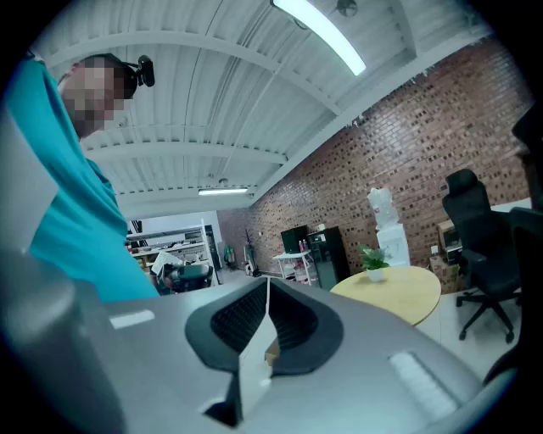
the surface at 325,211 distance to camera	266.2 cm
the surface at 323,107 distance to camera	191.1 cm
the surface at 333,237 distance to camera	227.9 cm
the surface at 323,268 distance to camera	219.8 cm
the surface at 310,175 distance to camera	294.0 cm
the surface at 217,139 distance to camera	218.2 cm
